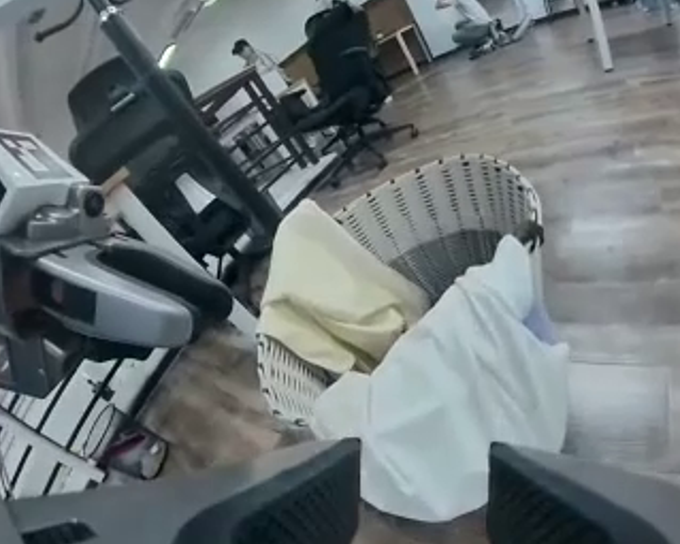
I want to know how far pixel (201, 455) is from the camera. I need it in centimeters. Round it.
105 centimeters
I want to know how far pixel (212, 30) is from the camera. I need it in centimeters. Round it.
507 centimeters
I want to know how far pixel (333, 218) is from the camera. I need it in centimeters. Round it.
54 centimeters
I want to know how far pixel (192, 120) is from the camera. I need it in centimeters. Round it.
63 centimeters
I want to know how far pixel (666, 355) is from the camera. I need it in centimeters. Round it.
38 centimeters
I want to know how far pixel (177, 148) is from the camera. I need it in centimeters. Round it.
125 centimeters
